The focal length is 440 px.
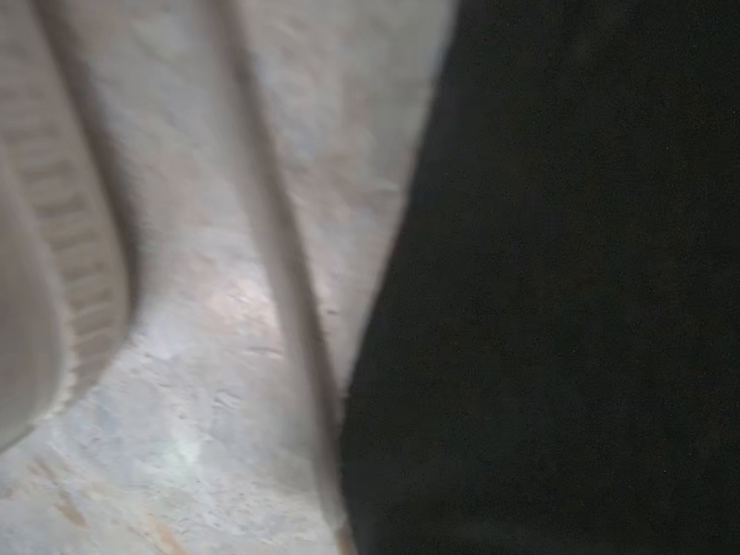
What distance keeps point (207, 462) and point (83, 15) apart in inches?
3.56

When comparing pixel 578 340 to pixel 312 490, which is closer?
pixel 578 340

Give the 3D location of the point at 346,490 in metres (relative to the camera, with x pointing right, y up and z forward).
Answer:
(-0.006, -0.045, 0.095)

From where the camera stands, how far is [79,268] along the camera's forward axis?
0.225 ft

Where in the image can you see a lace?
(272, 224)

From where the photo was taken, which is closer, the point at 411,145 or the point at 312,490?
the point at 411,145

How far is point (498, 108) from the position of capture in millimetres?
63

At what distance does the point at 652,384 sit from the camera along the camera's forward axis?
7.3cm

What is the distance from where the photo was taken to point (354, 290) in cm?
7.7

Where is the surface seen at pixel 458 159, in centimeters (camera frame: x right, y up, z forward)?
(1.1, 1.5, 6.6)

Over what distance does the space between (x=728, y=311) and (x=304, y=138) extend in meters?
0.063

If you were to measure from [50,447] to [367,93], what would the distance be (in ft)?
0.432

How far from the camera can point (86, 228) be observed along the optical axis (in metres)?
0.069

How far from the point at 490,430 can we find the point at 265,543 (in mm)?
72

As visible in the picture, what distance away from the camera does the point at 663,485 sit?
7.9cm

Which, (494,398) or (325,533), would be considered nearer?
(494,398)

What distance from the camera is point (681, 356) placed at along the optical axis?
0.071 m

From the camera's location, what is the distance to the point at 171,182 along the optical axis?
0.076 meters
